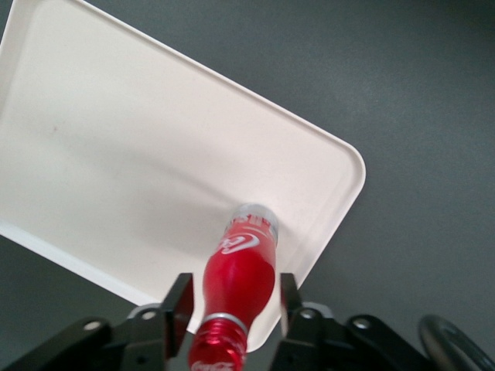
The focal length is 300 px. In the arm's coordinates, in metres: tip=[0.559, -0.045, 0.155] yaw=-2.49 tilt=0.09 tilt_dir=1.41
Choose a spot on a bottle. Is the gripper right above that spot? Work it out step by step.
Bottle: pixel (240, 263)
Where the gripper would land: (232, 288)
Gap right in the image: about 0.003 m
Gap up in the image: about 0.007 m
Image right, in the arm's axes = (cos(yaw), sin(yaw)) = (cos(-2.49), sin(-2.49)) = (-0.795, -0.606)
Image up, in the arm's axes = (-sin(yaw), cos(yaw)) = (0.606, -0.795)
Move = gap right * image right + gap up * image up = 0.003 * (-0.795, -0.606) + 0.007 * (0.606, -0.795) = (0.002, -0.007) m
Goal = tip + move = (0.559, -0.045) + (0.002, -0.007) = (0.561, -0.052) m
Distance to move = sqrt(0.002^2 + (-0.007)^2) = 0.007 m
Lined up (within 0.02 m)? 0.007 < 0.02, so yes
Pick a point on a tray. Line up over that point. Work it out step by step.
Tray: pixel (117, 154)
Where the gripper would land: (232, 288)
Gap right in the image: about -0.134 m
Gap up in the image: about 0.058 m
Image right, in the arm's axes = (cos(yaw), sin(yaw)) = (cos(-2.49), sin(-2.49)) = (-0.795, -0.606)
Image up, in the arm's axes = (-sin(yaw), cos(yaw)) = (0.606, -0.795)
Move = gap right * image right + gap up * image up = -0.134 * (-0.795, -0.606) + 0.058 * (0.606, -0.795) = (0.142, 0.035) m
Goal = tip + move = (0.559, -0.045) + (0.142, 0.035) = (0.701, -0.010) m
Distance to move = sqrt(0.142^2 + 0.035^2) = 0.146 m
Already lined up (within 0.02 m)? 0.146 >= 0.02, so no
